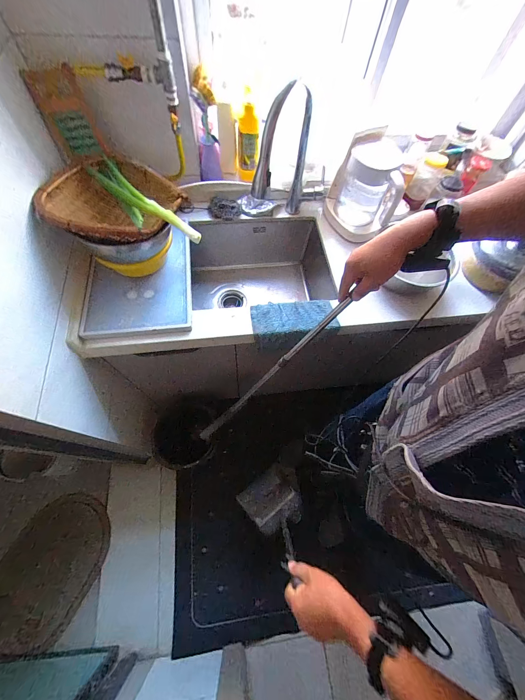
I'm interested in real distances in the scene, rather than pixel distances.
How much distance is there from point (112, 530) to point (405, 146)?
6.297 ft

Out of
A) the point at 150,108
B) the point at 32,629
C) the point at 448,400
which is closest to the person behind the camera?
the point at 448,400

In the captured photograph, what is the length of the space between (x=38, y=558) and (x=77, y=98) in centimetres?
152.8

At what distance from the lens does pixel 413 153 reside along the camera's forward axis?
949mm

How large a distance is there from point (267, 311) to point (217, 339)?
0.158 meters

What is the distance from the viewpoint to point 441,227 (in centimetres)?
38.9

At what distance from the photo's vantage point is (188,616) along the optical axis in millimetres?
1016

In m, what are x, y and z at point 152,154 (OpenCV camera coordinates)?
(-0.307, -0.545, 0.761)

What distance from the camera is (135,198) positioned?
63.4cm

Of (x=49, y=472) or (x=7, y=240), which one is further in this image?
(x=49, y=472)

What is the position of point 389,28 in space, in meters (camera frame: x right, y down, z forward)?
(0.350, -0.882, 0.751)

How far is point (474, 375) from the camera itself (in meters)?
0.265

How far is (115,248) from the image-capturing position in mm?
624

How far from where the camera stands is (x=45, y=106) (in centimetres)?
62.8

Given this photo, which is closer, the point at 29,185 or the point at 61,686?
the point at 29,185

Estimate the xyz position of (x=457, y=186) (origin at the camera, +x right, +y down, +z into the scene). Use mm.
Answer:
(646, -540, 903)

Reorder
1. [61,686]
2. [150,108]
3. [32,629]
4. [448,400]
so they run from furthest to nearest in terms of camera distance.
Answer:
[32,629] → [61,686] → [150,108] → [448,400]

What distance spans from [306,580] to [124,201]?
860mm

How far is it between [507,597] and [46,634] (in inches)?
58.19

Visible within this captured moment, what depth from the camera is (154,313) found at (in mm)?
712

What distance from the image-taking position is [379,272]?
43.1 centimetres

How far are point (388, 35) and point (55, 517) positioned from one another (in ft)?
6.593
